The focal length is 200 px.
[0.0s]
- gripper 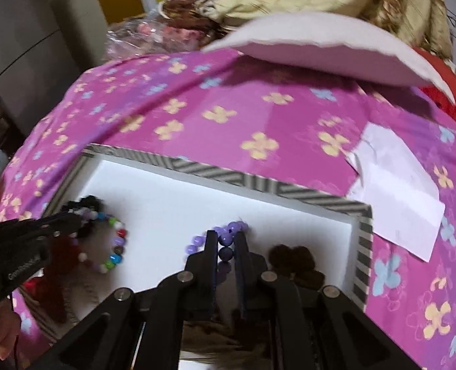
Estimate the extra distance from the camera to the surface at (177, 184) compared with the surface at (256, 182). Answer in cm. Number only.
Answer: 4.3
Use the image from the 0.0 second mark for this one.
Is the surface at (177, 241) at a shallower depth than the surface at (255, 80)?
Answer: yes
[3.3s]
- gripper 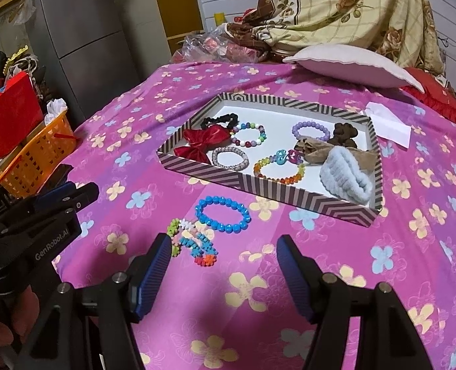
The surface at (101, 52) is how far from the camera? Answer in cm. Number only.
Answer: 92.6
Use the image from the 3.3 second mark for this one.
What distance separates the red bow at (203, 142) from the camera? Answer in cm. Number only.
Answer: 33.4
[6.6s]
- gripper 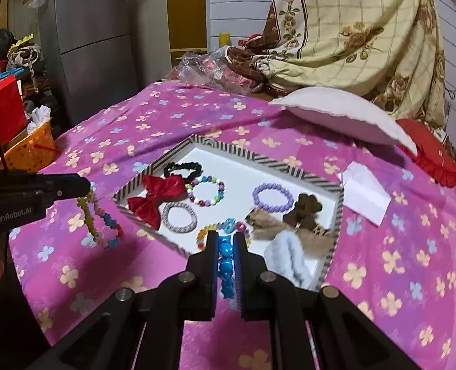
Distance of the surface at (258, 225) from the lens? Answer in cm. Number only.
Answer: 27.7
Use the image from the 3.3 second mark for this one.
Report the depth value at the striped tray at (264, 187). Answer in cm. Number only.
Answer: 24.5
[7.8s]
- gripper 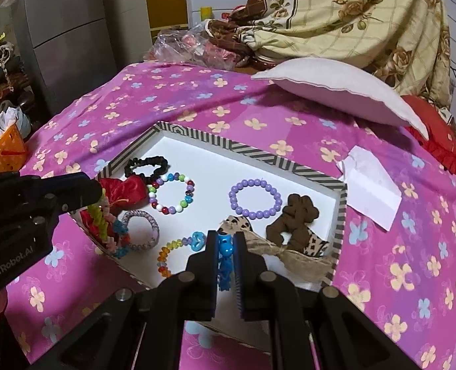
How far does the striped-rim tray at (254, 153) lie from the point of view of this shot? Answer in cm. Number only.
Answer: 29.4
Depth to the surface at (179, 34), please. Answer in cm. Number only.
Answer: 71.7
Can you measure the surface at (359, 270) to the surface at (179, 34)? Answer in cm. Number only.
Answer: 102.1
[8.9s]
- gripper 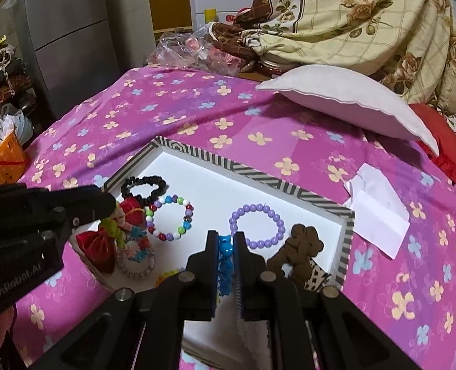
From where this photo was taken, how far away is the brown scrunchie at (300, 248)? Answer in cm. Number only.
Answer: 19.7
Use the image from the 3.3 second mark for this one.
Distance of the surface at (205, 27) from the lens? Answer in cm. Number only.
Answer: 104.3
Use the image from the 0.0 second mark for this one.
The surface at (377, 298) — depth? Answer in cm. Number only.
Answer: 11.8
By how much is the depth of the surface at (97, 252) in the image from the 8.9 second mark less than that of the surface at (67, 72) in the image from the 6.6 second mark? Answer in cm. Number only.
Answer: 56.3
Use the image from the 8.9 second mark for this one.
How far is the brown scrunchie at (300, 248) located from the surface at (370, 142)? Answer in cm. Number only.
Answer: 33.4
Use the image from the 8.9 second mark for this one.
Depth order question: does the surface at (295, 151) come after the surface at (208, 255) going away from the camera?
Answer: yes
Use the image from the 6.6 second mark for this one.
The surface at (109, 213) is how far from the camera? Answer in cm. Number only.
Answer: 31.7
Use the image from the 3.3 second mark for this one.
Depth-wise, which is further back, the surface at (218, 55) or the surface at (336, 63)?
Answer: surface at (218, 55)
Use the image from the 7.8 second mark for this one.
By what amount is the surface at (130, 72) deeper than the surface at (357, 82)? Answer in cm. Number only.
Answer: 28.9
